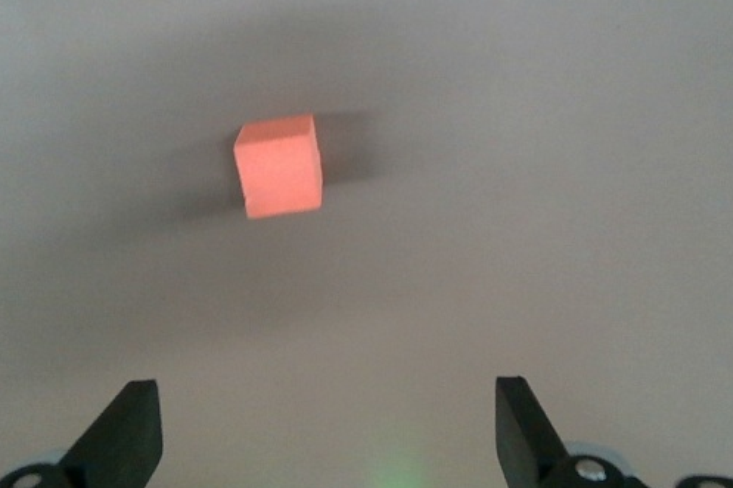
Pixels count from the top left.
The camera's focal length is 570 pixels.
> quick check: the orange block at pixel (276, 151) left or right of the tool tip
left
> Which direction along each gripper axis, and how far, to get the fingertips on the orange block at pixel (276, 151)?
left by 0.055m, up by 0.049m, forward by 0.281m
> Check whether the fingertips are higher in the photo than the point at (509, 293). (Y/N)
N
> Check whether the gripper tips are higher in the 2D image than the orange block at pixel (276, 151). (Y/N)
N
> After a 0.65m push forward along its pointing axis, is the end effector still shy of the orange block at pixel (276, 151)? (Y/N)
N
